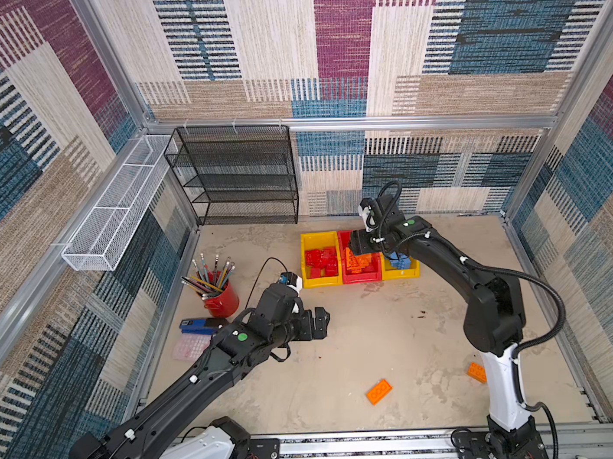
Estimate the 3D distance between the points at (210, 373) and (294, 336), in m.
0.206
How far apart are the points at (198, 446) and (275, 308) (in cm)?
27.7
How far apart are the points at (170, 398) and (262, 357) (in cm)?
14.9
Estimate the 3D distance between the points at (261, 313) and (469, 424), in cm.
59.6
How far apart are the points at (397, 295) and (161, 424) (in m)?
0.721
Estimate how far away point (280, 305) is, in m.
0.590
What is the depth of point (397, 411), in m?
0.813
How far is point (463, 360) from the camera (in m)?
0.889
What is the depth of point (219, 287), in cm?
94.3
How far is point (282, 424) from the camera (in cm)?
79.8
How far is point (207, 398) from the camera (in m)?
0.481
